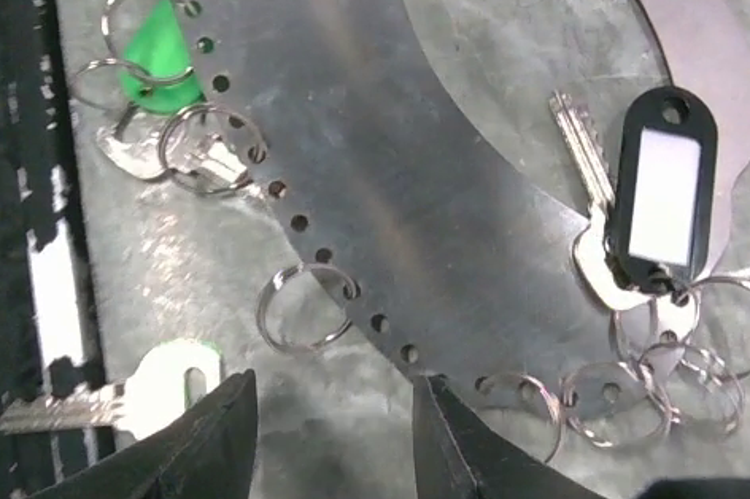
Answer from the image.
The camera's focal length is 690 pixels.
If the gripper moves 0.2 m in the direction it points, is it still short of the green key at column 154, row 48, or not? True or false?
False

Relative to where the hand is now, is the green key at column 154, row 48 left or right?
Left, judging by the image.

